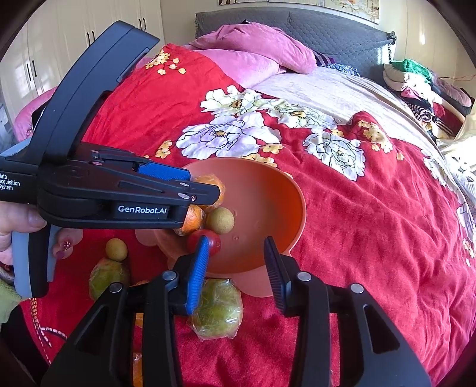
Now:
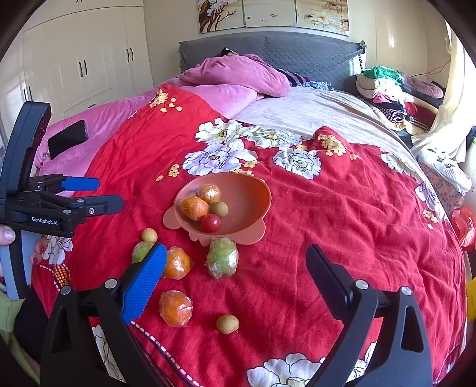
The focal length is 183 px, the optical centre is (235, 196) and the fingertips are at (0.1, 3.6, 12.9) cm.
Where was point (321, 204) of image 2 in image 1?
[371, 224]
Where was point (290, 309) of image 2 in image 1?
out of view
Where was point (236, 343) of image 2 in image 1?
out of view
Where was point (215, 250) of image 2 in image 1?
[205, 306]
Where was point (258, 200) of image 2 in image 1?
[285, 211]
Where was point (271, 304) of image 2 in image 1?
[282, 385]
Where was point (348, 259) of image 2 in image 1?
[395, 316]
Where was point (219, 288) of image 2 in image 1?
[208, 354]
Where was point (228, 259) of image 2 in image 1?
[224, 323]
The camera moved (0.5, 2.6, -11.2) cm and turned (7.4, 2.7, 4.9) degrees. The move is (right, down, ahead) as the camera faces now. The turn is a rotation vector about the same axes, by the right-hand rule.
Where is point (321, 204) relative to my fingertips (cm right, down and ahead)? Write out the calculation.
Same point in image 1: (371, 224)
Lens distortion: too large to triangulate
Depth ≈ 26.9 cm
Right of the camera ≈ 13.7 cm
Down from the camera ≈ 1.2 cm
Offset = (right, down, depth) − fingertips = (13.7, 1.2, 26.9) − (0.1, 3.6, 12.9) = (13.6, -2.4, 14.0) cm
Between the fingers? no
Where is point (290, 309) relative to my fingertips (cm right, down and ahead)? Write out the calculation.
Same point in image 1: out of view, so can't triangulate
Depth ≈ 16.0 cm
Right of the camera ≈ 5.8 cm
Down from the camera ≈ 11.9 cm
Offset = (right, down, depth) − fingertips = (5.8, 11.9, 16.0) − (0.1, 3.6, 12.9) = (5.7, 8.3, 3.1) cm
Between the fingers? no
